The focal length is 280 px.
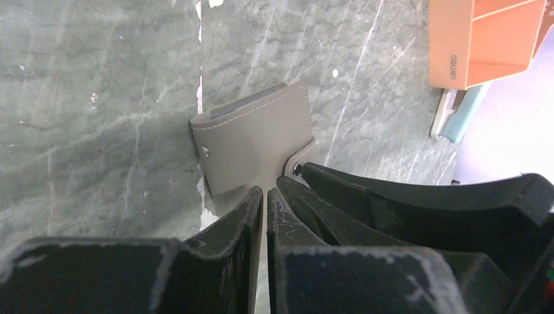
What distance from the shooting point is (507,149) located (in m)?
0.573

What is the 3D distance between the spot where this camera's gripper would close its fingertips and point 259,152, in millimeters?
28

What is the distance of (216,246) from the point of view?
2.87 inches

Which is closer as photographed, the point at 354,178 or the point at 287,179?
the point at 354,178

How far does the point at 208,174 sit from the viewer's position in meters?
0.154

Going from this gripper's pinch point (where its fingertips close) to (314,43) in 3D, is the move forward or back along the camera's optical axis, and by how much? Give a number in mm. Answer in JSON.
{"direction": "forward", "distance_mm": 46}

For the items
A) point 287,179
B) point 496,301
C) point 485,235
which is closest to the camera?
point 496,301

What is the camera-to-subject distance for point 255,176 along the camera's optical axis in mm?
170

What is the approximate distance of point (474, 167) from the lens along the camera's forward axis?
0.621m

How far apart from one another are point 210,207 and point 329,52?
0.140 meters

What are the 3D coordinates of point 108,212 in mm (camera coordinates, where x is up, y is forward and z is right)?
(-25, 130, -78)

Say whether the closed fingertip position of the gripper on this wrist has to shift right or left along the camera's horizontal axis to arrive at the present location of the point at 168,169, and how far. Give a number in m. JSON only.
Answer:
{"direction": "left", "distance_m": 0.050}

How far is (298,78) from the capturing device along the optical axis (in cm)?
19.3

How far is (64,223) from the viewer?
0.119 metres

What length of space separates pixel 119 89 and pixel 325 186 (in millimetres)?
121

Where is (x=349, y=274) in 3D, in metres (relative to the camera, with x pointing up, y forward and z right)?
(-0.013, 0.032, 0.008)

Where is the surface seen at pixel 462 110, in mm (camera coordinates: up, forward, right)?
(66, 386, 258)

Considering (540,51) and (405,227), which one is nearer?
(405,227)

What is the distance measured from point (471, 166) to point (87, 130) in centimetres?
72.4

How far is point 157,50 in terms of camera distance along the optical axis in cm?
12.6

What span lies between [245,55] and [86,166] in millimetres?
97

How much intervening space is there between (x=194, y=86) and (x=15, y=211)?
0.089 metres

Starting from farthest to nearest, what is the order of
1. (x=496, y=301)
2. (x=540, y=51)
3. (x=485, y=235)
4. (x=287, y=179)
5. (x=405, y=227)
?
(x=540, y=51) → (x=287, y=179) → (x=405, y=227) → (x=485, y=235) → (x=496, y=301)

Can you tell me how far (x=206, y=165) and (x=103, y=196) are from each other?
50 mm

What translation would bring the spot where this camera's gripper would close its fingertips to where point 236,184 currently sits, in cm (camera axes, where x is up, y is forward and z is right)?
(0.3, 1.5, -1.7)

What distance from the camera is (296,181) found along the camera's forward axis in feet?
0.591

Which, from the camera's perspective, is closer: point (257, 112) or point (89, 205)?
point (89, 205)
